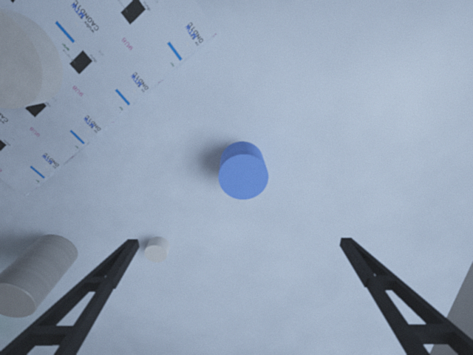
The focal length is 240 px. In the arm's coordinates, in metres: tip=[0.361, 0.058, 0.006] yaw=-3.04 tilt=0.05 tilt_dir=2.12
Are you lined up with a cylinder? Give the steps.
Cylinder: at (242, 171)
Where the gripper would land: (236, 182)
Offset right in the picture: about 0.005 m
Offset up in the picture: about 0.010 m
Picture right, in the arm's axes = (cos(yaw), sin(yaw)) = (cos(-3.04), sin(-3.04)) = (-0.995, -0.101)
Picture up, in the arm's axes = (-sin(yaw), cos(yaw)) = (0.101, -0.995)
Move = offset right * picture right + offset up * picture up = 0.005 * (-0.995, -0.101) + 0.010 * (0.101, -0.995) = (-0.004, -0.010) m
New position = tip + move = (0.361, 0.058) + (-0.004, -0.010) = (0.357, 0.048) m
Length of the move = sqrt((-0.004)^2 + (-0.010)^2) = 0.011 m
Lined up (within 0.02 m)? 0.011 < 0.02, so yes
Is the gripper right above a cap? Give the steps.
Cap: at (157, 249)
Where the gripper would land: (236, 182)
Offset right in the picture: about -0.082 m
Offset up in the picture: about -0.084 m
Picture right, in the arm's axes = (cos(yaw), sin(yaw)) = (cos(-3.04), sin(-3.04)) = (-0.995, -0.101)
Picture up, in the arm's axes = (-sin(yaw), cos(yaw)) = (0.101, -0.995)
Move = offset right * picture right + offset up * picture up = -0.082 * (-0.995, -0.101) + (-0.084) * (0.101, -0.995) = (0.073, 0.092) m
New position = tip + move = (0.361, 0.058) + (0.073, 0.092) = (0.434, 0.150) m
Length of the move = sqrt(0.073^2 + 0.092^2) = 0.117 m
Lined up (within 0.02 m)? 0.117 >= 0.02, so no
